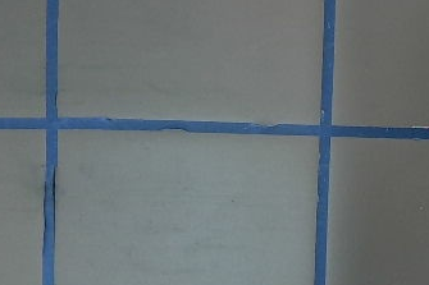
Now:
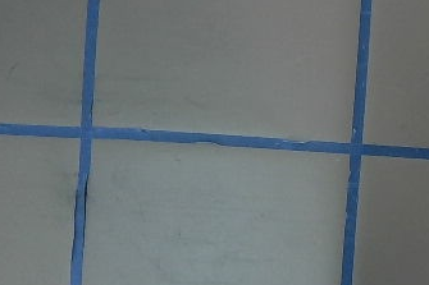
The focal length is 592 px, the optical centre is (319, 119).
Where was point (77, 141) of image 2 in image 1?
[43, 132]
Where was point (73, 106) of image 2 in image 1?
[37, 97]
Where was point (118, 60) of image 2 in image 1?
[80, 49]
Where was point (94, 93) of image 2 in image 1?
[57, 84]
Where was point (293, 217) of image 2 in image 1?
[265, 202]
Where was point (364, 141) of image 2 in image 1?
[333, 122]
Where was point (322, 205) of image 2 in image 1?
[292, 188]
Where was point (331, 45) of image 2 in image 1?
[296, 26]
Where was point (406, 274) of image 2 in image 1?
[380, 255]
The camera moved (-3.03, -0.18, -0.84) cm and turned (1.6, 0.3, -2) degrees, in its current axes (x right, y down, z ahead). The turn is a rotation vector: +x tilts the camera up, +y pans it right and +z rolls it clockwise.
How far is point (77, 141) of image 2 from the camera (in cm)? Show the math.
Same point in image 1: (43, 132)
Lens distortion: small
Without the rotation = (43, 132) rotated by (-1.6, -0.3, 2) degrees = (38, 139)
Disparity in x = 38 - 77 = -39 px
Pixels from centre = 38 - 319 = -281 px
Depth = (focal length * move right - pixels from centre * move ahead) / disparity = (592 * (-3.03) - (-281) * (-0.84)) / (-39) = (-1793.76 - 236.04) / (-39) = -2029.8 / (-39) = 52.0 cm
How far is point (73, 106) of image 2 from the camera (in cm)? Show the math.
Same point in image 1: (37, 97)
Lens distortion: small
Without the rotation = (37, 97) rotated by (-1.6, -0.3, 2) degrees = (34, 104)
Disparity in x = 34 - 73 = -39 px
Pixels from centre = 34 - 319 = -285 px
Depth = (focal length * move right - pixels from centre * move ahead) / disparity = (592 * (-3.03) - (-285) * (-0.84)) / (-39) = (-1793.76 - 239.4) / (-39) = -2033.16 / (-39) = 52.1 cm
